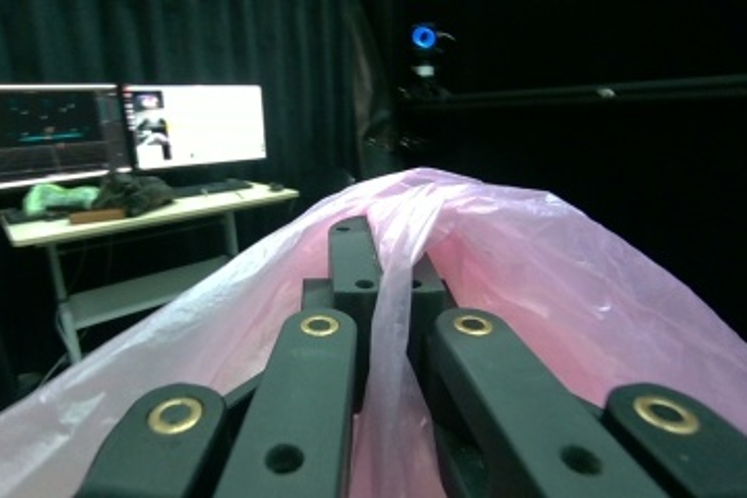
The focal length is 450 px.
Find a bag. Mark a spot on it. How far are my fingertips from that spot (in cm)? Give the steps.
Where the fingertips would meet: at (372, 257), depth ~ 11.2 cm
Bag: at (137, 194), depth ~ 150.5 cm
Forward = object depth - fingertip depth = 150.5 - 11.2 = 139.3 cm
Right of the fingertips ~ -66.0 cm
Down from the fingertips ~ -18.8 cm
Distance = sqrt(forward**2 + right**2 + down**2) = sqrt(139.3**2 + (-66.0)**2 + (-18.8)**2) = 155.3 cm
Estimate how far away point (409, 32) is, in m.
1.354
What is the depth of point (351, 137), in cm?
246.8
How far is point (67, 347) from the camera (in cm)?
178.2
